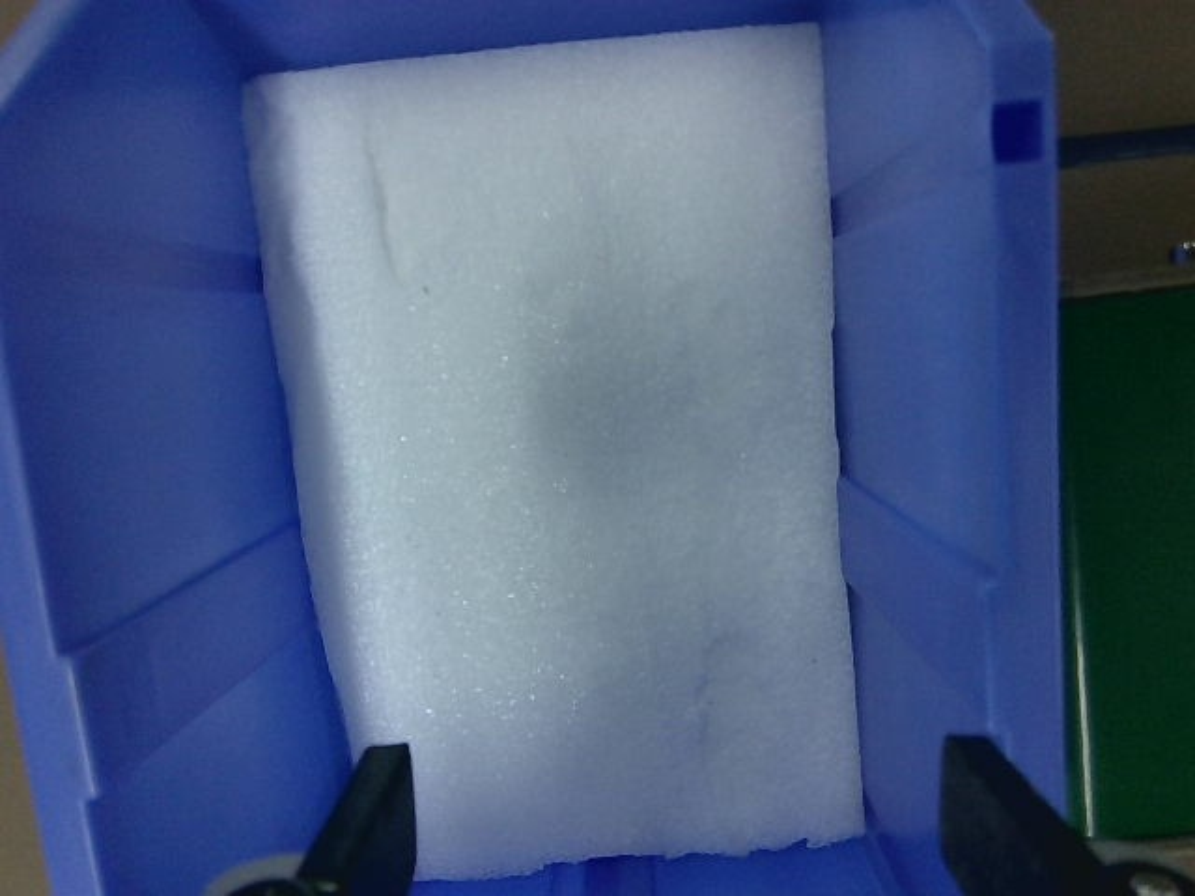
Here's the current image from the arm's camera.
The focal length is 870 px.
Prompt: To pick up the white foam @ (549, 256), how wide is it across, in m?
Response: 0.17 m.

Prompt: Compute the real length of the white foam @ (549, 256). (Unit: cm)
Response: 25 cm.

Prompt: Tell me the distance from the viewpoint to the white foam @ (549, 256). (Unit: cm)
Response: 26 cm.

